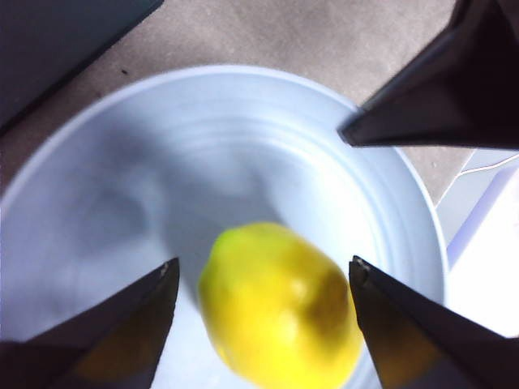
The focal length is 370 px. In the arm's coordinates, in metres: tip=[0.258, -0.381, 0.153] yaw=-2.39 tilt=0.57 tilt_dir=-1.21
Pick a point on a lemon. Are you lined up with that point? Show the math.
Lemon: pixel (280, 303)
Going straight down, the gripper lands at: (265, 269)
Offset right in the image ≈ 0.003 m
Offset up in the image ≈ -0.011 m
Image right, in the arm's axes = (cos(yaw), sin(yaw)) = (cos(-2.39), sin(-2.39)) = (-0.731, -0.683)
Image up, in the arm's axes = (-sin(yaw), cos(yaw)) = (0.683, -0.731)
Move = offset right × image right + offset up × image up = 0.003 × (-0.731, -0.683) + (-0.011) × (0.683, -0.731) = (-0.010, 0.006) m
Goal = tip + move = (0.258, -0.381) + (-0.010, 0.006) = (0.248, -0.375) m
Distance to move = √((-0.010)² + 0.006²) = 0.012 m
Lined up (within 0.02 m)? 0.012 < 0.02, so yes
